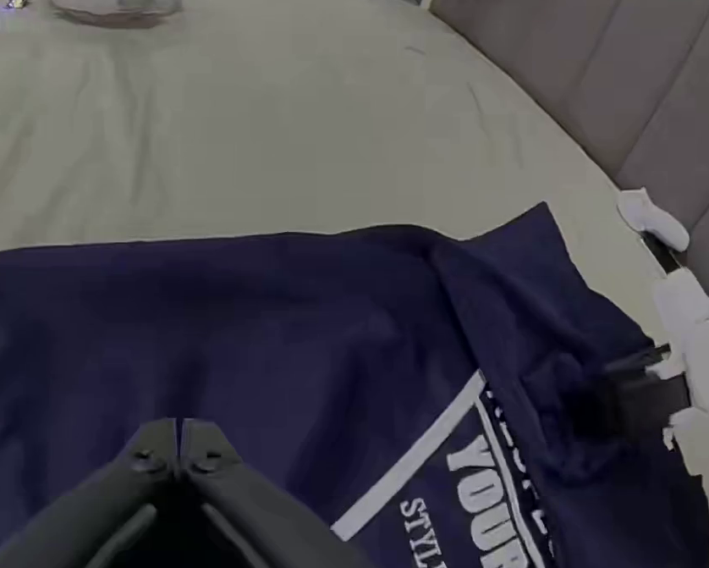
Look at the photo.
which nearer point (8, 13) vs point (116, 265):
point (116, 265)
spatial distance point (329, 449) to point (116, 265):
17.6 cm
point (96, 28)–point (386, 90) distance:
40.5 cm
point (604, 203)–point (8, 13) distance:
91.2 cm
camera-to-point (329, 449) distance:
27.4 cm
point (386, 90) distance to camera:
64.0 cm
nearer the camera, point (96, 28) or point (604, 203):
point (96, 28)
